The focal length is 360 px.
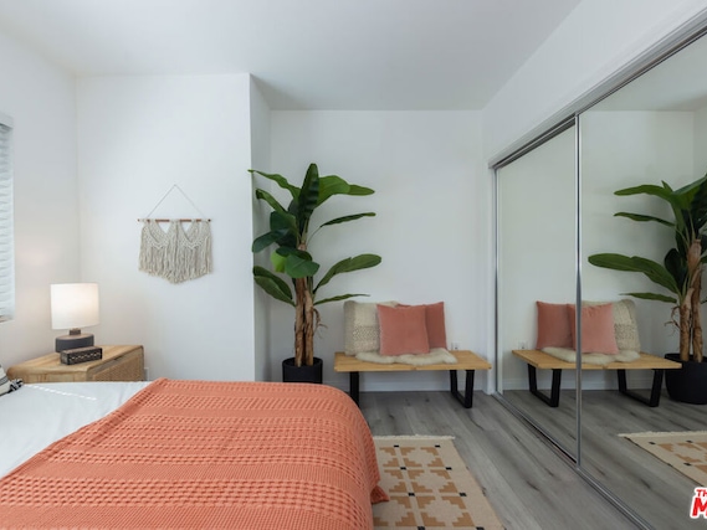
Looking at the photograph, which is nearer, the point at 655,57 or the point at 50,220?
the point at 655,57

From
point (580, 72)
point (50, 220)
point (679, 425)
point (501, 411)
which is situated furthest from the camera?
point (501, 411)

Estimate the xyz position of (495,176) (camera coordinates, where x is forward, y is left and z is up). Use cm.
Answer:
(346, -135, 84)

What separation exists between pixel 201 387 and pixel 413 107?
2.99 meters

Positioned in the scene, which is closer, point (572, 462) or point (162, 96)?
point (572, 462)

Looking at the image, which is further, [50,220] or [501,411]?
[501,411]

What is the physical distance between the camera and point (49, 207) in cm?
259

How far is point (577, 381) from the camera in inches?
85.8

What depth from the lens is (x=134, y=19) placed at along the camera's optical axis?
7.11ft

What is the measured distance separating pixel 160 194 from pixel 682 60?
3.18 metres

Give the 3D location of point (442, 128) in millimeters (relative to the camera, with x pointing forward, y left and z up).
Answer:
(3562, -878, 1341)

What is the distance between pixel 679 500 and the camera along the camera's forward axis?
1.51 meters

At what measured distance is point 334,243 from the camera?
3529 millimetres

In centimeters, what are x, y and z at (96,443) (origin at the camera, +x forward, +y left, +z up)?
(124, 88, -61)

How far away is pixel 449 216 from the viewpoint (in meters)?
3.58

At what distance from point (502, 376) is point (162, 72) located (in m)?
3.84

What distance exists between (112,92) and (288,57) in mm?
1468

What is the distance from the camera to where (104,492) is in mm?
977

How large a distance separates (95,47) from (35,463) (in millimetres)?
2607

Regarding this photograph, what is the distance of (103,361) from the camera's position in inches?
90.0

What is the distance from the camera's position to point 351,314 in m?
3.36

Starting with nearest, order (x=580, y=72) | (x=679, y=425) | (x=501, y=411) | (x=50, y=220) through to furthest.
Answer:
1. (x=679, y=425)
2. (x=580, y=72)
3. (x=50, y=220)
4. (x=501, y=411)

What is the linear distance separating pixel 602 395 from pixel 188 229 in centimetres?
298
